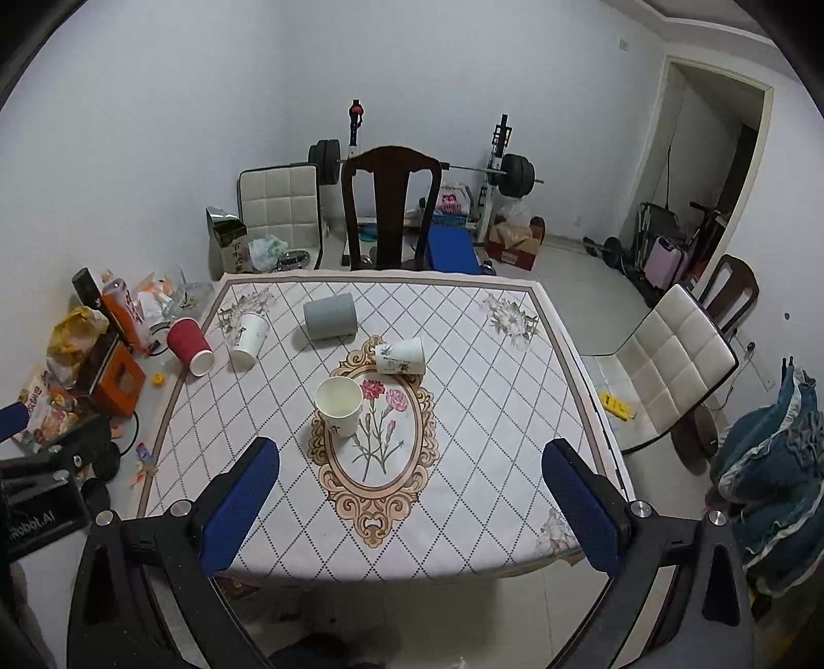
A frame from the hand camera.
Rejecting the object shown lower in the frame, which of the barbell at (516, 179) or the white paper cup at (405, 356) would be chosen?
the barbell

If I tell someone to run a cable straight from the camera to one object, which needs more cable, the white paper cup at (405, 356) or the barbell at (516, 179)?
the barbell

